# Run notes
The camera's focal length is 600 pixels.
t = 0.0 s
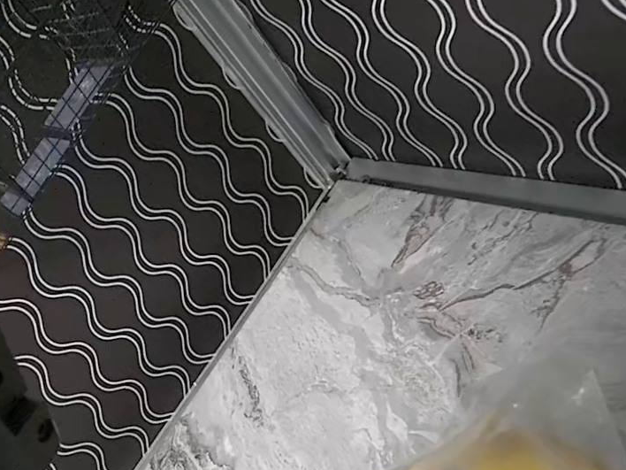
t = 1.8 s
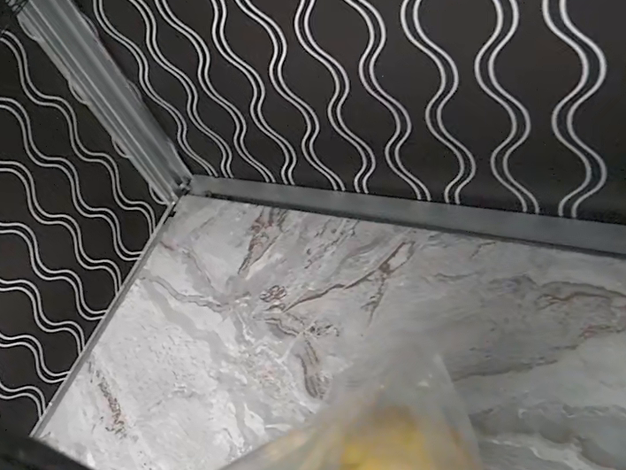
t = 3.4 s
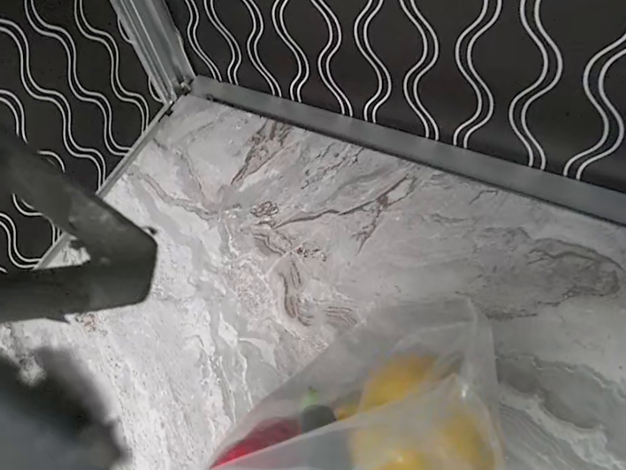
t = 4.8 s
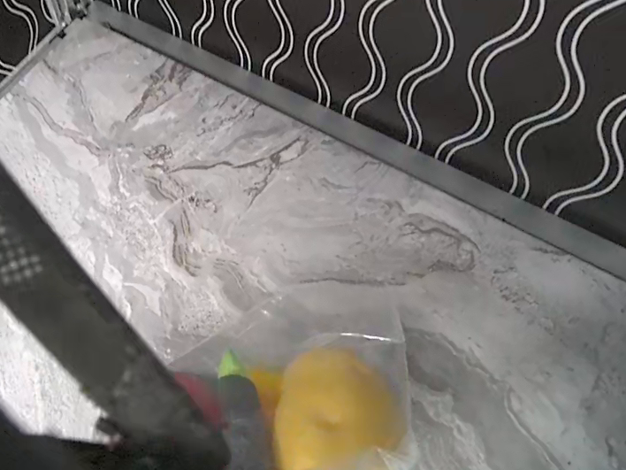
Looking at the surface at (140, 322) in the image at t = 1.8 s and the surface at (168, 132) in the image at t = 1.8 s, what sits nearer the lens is the surface at (140, 322) in the image at t = 1.8 s.
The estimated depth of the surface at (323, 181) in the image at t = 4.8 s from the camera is 473 mm.
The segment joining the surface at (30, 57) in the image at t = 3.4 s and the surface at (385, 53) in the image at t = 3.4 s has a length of 322 mm.
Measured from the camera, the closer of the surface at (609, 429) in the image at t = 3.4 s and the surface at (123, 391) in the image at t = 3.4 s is the surface at (609, 429) in the image at t = 3.4 s.
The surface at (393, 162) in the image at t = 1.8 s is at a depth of 549 mm.
